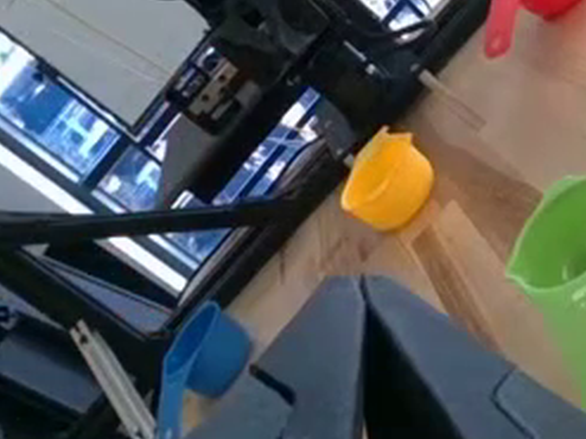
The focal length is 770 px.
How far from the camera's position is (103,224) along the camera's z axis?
0.80 metres

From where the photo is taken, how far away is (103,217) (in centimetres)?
79.8

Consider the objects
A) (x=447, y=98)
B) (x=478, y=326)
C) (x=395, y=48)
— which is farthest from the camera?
(x=395, y=48)

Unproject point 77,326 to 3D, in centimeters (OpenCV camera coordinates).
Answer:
(-22.6, 11.1, 81.8)

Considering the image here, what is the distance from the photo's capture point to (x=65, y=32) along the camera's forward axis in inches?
114.52

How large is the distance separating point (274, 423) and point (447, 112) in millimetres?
619

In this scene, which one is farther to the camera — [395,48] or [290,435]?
[395,48]

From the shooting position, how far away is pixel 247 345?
687mm

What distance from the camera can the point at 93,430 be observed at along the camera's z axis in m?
0.88

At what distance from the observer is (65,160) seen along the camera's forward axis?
340.3 cm

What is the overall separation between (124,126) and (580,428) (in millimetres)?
3104

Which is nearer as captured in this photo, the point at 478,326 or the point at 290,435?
the point at 290,435

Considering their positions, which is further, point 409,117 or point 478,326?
point 409,117

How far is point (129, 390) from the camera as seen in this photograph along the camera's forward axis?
0.78 meters

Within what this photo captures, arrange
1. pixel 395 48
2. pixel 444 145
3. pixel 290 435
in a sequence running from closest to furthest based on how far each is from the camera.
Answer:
pixel 290 435
pixel 444 145
pixel 395 48

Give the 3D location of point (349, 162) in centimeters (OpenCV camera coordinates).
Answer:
(5.6, -5.7, 76.0)

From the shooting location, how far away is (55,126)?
3.34 metres

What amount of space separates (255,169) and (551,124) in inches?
24.80

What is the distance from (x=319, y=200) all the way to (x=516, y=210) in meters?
0.33

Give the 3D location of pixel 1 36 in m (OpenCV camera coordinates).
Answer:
(-1.213, -0.761, 3.175)

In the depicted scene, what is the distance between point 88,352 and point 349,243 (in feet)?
1.05

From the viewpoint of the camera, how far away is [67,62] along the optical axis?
9.700 ft

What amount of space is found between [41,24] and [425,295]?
8.948ft
